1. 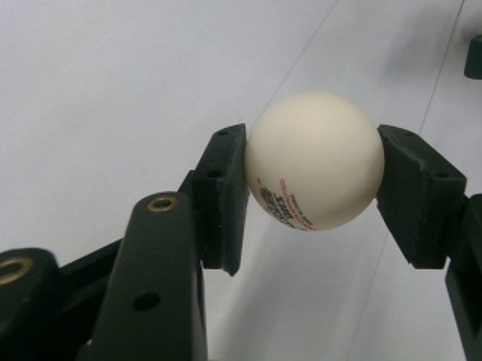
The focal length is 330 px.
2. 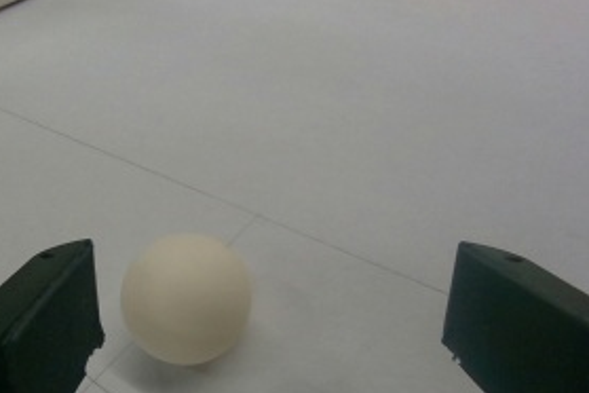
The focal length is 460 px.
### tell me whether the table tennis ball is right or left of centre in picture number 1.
right

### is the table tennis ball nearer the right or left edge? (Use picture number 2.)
left

